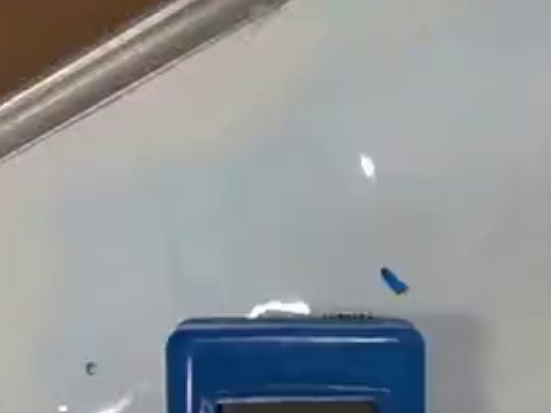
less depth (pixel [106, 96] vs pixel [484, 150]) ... pixel [484, 150]
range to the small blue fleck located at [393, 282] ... 173 millimetres
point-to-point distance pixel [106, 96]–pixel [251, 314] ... 76 millimetres
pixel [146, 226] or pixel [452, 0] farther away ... pixel [146, 226]
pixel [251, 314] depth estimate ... 187 millimetres
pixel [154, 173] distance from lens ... 205 millimetres
